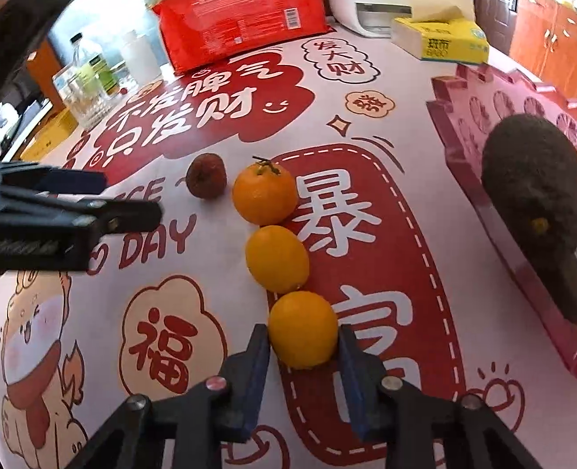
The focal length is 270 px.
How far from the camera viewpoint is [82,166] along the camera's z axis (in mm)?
297

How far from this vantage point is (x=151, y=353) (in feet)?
0.45

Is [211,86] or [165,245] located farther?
[211,86]

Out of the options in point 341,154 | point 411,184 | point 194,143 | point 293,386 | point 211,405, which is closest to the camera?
point 211,405

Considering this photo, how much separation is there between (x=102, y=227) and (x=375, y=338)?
0.14m

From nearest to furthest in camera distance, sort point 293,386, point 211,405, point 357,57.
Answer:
point 211,405, point 293,386, point 357,57

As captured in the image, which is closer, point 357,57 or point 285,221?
point 285,221

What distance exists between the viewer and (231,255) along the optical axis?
0.540 ft

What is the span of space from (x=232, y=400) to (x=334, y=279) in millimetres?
89

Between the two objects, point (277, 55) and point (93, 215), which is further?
point (277, 55)

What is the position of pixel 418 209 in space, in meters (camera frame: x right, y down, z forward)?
(0.083, -0.017, 0.160)

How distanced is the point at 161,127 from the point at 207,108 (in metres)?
0.06

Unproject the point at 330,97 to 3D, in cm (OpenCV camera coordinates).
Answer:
(4.1, -14.1, 25.1)

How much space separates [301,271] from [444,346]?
0.08m

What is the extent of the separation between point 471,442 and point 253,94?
335mm

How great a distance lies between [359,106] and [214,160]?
0.15m

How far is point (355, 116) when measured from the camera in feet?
0.74

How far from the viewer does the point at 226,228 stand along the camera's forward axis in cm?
17.7

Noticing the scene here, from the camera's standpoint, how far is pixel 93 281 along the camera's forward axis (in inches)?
6.97

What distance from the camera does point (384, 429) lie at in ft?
0.19

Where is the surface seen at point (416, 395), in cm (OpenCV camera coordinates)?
(3.8, 4.7, 6.3)

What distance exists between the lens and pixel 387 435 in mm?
57

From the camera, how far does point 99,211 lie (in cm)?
10.1
